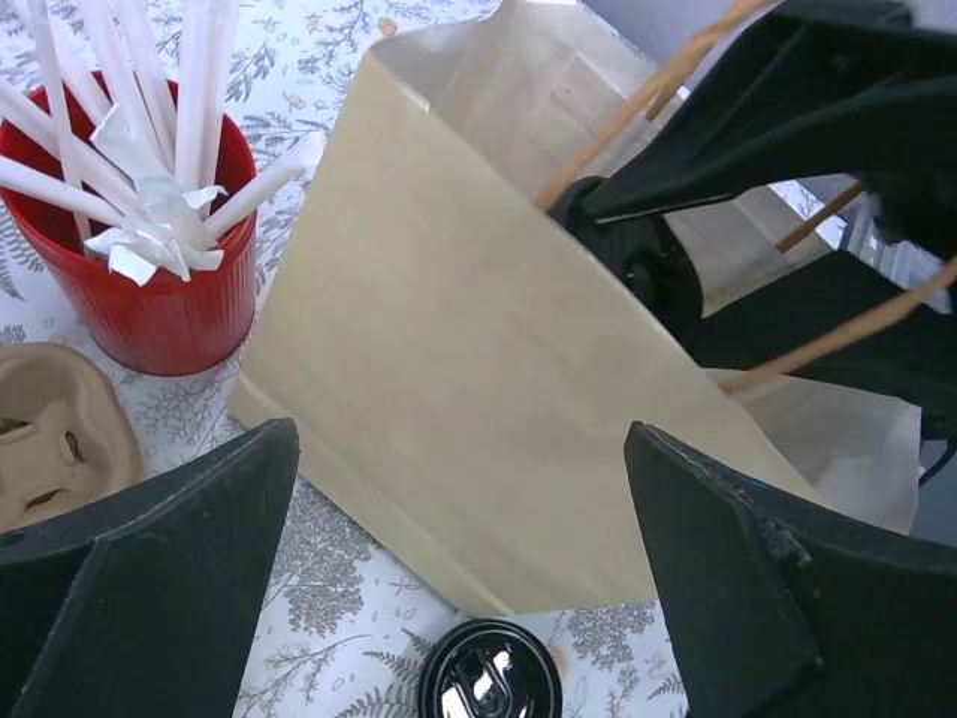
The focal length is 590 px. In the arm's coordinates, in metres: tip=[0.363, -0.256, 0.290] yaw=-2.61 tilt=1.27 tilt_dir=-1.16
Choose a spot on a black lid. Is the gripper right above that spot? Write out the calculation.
Black lid: at (489, 669)
Where the gripper would land: (326, 531)
Error right in the picture ≈ 0.107 m
Error up in the picture ≈ -0.084 m
Picture right, in the arm's axes = (cos(yaw), sin(yaw)) = (cos(-2.61), sin(-2.61)) = (-0.862, -0.507)
Picture up, in the arm's axes = (-sin(yaw), cos(yaw)) = (0.507, -0.862)
Move = error right × picture right + error up × picture up = 0.107 × (-0.862, -0.507) + (-0.084) × (0.507, -0.862) = (-0.135, 0.018) m
Target = tip + move = (0.363, -0.256) + (-0.135, 0.018) = (0.228, -0.238) m
Length of the move = √((-0.135)² + 0.018²) = 0.136 m
Lined up (within 0.02 m)? 0.136 ≥ 0.02, so no
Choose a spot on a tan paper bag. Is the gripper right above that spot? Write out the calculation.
Tan paper bag: at (464, 367)
Where the gripper would land: (326, 531)
Error right in the picture ≈ 0.020 m
Error up in the picture ≈ 0.039 m
Picture right, in the arm's axes = (cos(yaw), sin(yaw)) = (cos(-2.61), sin(-2.61)) = (-0.862, -0.507)
Picture up, in the arm's axes = (-sin(yaw), cos(yaw)) = (0.507, -0.862)
Move = error right × picture right + error up × picture up = 0.020 × (-0.862, -0.507) + 0.039 × (0.507, -0.862) = (0.003, -0.044) m
Target = tip + move = (0.363, -0.256) + (0.003, -0.044) = (0.366, -0.300) m
Length of the move = √(0.003² + (-0.044)²) = 0.044 m
Lined up (within 0.02 m)? 0.044 ≥ 0.02, so no
